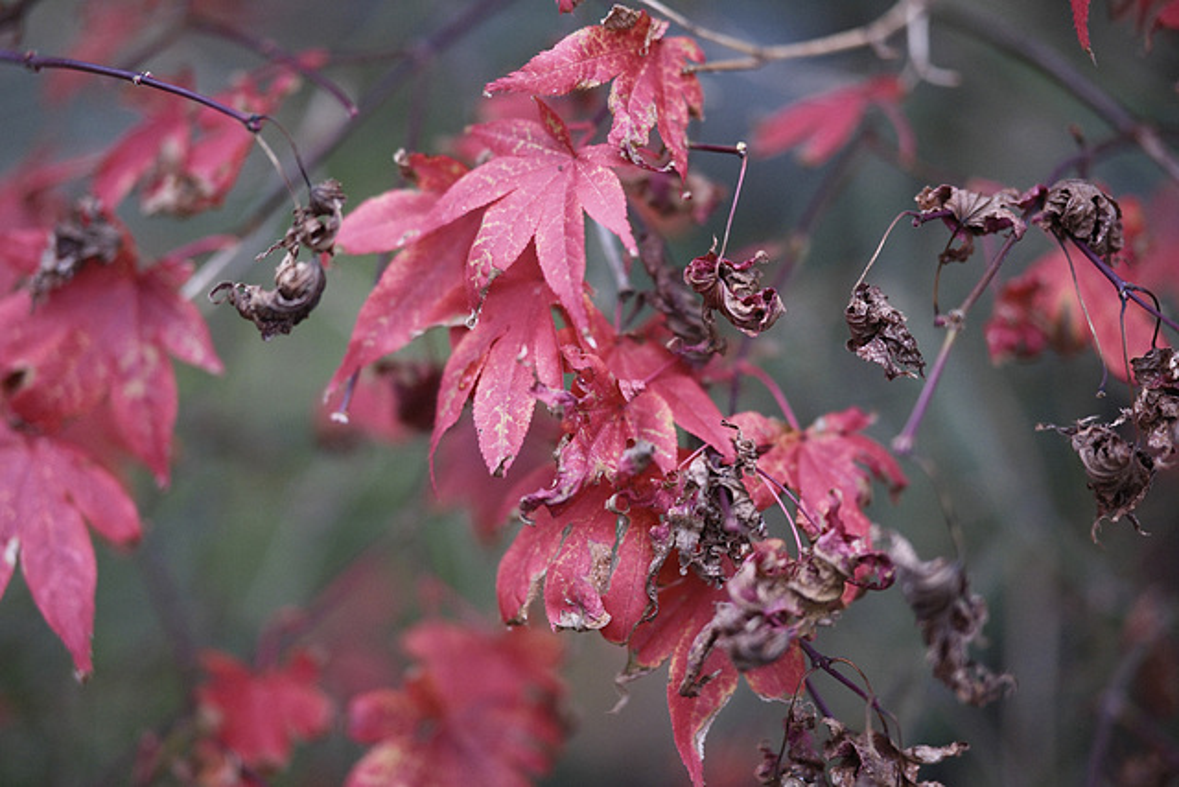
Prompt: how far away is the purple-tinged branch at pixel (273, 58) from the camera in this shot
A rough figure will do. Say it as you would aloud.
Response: Three hundred fifty-six millimetres

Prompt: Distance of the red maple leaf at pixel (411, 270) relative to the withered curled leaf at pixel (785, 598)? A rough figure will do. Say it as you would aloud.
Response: One hundred nine millimetres

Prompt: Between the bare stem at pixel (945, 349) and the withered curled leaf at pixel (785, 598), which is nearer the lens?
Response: The withered curled leaf

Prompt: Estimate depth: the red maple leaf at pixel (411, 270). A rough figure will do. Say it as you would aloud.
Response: Two hundred eighty-two millimetres

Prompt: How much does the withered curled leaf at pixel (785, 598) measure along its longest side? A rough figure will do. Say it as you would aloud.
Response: Forty-four millimetres

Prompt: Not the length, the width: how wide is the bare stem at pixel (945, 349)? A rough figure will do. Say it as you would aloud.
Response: Two millimetres

